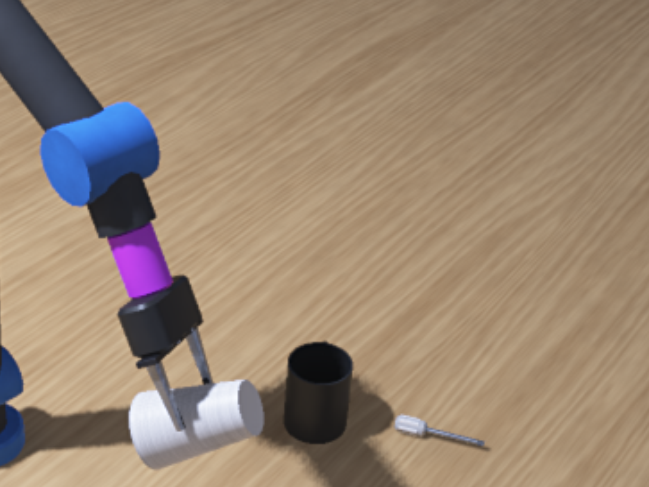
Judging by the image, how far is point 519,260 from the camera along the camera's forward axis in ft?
6.44

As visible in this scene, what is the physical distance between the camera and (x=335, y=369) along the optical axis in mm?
1620

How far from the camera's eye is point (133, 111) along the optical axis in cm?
111.1

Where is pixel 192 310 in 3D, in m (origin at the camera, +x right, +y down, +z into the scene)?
(-0.123, 0.062, 1.158)

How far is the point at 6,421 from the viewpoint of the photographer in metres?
1.53

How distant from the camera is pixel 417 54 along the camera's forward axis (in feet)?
8.29

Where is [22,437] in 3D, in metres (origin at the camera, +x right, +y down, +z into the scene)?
(-0.374, 0.240, 1.542)

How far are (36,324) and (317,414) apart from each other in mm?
447

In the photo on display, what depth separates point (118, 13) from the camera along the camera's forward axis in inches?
101.61

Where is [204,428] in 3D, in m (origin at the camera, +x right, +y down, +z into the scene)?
(-0.109, 0.168, 1.129)

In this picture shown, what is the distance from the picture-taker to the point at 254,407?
1.15 m

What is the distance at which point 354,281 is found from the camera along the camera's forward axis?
188.7 cm

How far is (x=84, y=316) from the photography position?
1.77 meters
